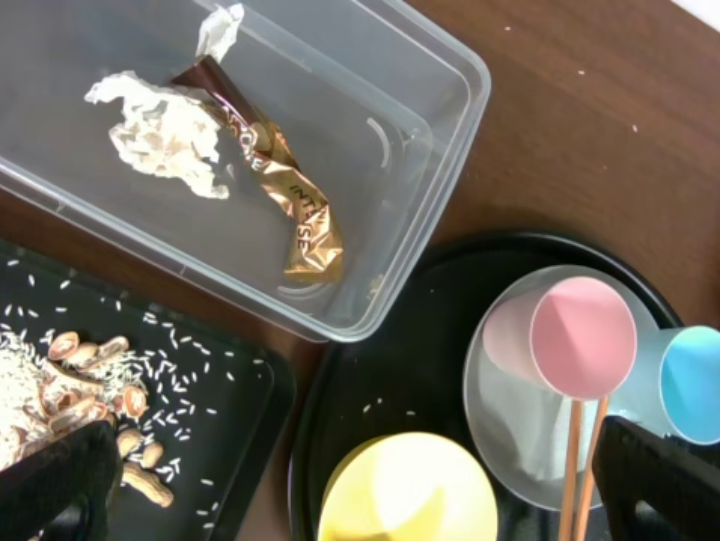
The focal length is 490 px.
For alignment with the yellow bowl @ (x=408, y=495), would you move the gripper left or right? right
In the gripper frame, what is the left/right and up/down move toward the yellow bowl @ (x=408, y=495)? 1.4 in to the right, then 8.9 in down
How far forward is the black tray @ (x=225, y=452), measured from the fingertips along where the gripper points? 6.6 in
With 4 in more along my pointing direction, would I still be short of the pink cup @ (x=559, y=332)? yep
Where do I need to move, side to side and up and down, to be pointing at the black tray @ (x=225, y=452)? 3.5 in to the left, then 7.1 in down
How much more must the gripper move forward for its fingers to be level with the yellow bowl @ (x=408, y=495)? 6.8 in
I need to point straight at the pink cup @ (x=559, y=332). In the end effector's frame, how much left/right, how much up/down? 5.2 in to the right, then 4.1 in down
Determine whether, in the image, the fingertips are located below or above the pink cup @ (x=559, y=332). below
